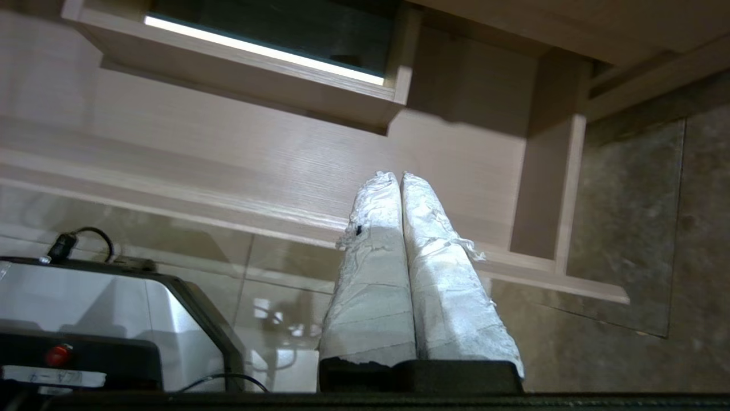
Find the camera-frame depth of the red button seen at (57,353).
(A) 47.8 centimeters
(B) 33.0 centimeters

A

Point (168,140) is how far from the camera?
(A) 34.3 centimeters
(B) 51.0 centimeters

B

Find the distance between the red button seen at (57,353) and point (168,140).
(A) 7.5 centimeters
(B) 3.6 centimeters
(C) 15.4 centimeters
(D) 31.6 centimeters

D

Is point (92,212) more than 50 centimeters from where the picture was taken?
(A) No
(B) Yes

B

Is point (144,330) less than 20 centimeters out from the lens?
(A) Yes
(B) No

B

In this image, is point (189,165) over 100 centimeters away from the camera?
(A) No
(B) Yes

A

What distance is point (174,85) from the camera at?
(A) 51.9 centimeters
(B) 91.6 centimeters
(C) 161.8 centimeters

A

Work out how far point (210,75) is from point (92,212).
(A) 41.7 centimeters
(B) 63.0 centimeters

A

